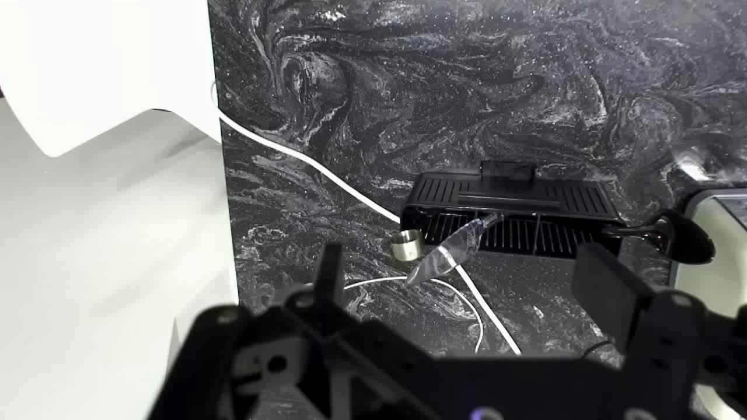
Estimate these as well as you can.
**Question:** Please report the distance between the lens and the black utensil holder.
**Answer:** It's 54.1cm away.

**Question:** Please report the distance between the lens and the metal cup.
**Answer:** About 49.6cm from the camera.

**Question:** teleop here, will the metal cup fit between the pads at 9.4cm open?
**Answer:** Yes.

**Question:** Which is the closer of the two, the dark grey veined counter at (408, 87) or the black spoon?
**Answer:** The black spoon is closer.

